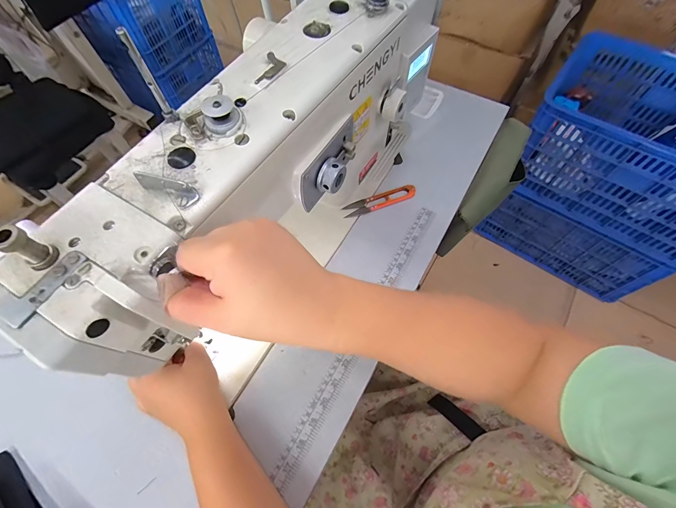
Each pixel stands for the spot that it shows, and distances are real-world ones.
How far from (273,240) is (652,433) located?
25.4 cm

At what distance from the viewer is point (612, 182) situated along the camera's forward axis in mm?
897

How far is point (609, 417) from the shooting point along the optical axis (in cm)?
20.8

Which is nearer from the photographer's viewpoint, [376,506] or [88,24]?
[376,506]

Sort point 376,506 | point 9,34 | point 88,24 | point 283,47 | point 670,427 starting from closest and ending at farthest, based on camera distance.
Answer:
point 670,427, point 283,47, point 376,506, point 9,34, point 88,24

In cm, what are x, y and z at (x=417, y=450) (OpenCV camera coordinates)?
(11.6, 28.9, 47.2)

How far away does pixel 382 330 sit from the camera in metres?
0.218

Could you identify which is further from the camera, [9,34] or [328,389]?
[9,34]

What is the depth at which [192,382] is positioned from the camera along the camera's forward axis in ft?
1.083

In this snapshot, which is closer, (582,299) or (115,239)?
(115,239)

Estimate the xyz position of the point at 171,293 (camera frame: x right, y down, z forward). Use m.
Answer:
(-0.102, 0.024, 0.196)

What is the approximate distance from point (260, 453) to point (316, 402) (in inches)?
3.19

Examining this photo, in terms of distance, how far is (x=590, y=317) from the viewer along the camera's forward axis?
1246 millimetres

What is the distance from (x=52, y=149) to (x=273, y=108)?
117.7 centimetres

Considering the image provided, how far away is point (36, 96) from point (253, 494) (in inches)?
60.32

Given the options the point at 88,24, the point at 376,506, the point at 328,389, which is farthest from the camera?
the point at 88,24

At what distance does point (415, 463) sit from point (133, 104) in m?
1.768

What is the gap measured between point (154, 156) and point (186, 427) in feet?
0.855

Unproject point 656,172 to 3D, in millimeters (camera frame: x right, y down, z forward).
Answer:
(806, -205, 811)

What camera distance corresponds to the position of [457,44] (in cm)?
125.9

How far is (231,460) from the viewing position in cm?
31.2

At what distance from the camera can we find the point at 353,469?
0.523 metres

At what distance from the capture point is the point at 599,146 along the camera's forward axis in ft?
2.787
